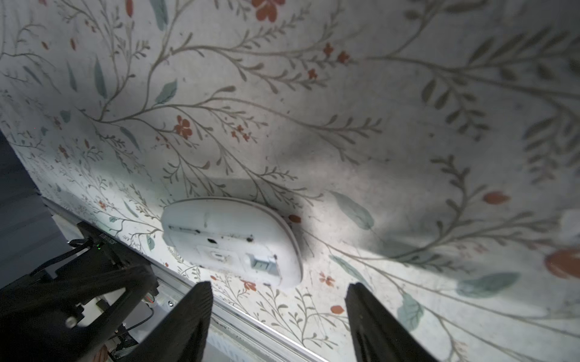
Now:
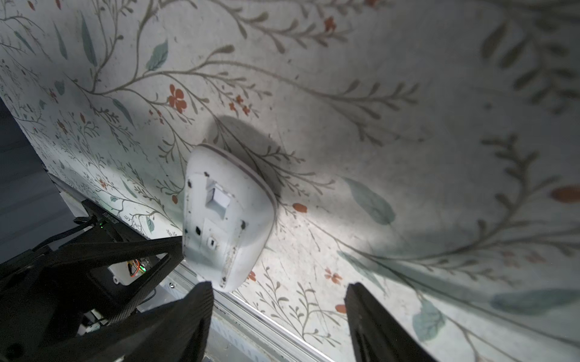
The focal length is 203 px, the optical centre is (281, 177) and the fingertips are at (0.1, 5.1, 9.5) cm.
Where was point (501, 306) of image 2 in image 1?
[464, 292]
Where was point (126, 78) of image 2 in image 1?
[135, 109]
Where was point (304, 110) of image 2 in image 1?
[295, 137]
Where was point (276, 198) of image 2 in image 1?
[274, 211]
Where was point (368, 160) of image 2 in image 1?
[349, 176]
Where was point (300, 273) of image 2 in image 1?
[297, 279]
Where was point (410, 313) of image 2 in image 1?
[395, 307]
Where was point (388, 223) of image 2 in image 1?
[369, 228]
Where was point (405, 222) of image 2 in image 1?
[382, 226]
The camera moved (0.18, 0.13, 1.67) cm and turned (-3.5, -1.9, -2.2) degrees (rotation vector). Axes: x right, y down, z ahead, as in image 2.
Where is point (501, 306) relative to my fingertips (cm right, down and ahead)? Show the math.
Same point in image 1: (464, 292)
Lens distortion: small
With the camera's turn undone = (464, 292) rotated by (3.5, 1.9, 2.2) degrees = (466, 286)
Shift in x = 466 - 501 = -35 px
Pixels from centre = 466 - 281 = 185 px
Depth = (focal length * move right - pixels from centre * move ahead) / shift = (203 * 0.18 - 185 * 1.67) / (-35) = (36.54 - 308.95) / (-35) = -272.41 / (-35) = 7.8 cm
Right of the camera ≈ 8.4 cm
Down from the camera ≈ 4.6 cm
Offset = (right, down, depth) - fingertips = (8.4, 4.6, 7.8) - (0.1, 5.1, 9.5) = (8.3, -0.5, -1.7) cm
Would the fingertips close on that exact spot? no
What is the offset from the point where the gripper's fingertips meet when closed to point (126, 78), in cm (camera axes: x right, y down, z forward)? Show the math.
Same point in image 1: (135, 109)
Lens distortion: small
With the camera's turn undone = (135, 109) rotated by (3.5, 1.9, 2.2) degrees = (145, 91)
Shift in x = 145 - 126 = 19 px
Pixels from centre = 145 - 281 = -136 px
Depth = (focal length * move right - pixels from centre * move ahead) / shift = (203 * 0.18 - (-136) * 1.67) / 19 = (36.54 - (-227.12)) / 19 = 263.66 / 19 = 13.9 cm
Right of the camera ≈ -10.6 cm
Down from the camera ≈ -6.3 cm
Offset = (right, down, depth) - fingertips = (-10.6, -6.3, 13.9) - (0.1, 5.1, 9.5) = (-10.7, -11.4, 4.4) cm
Would the fingertips close on that exact spot? no
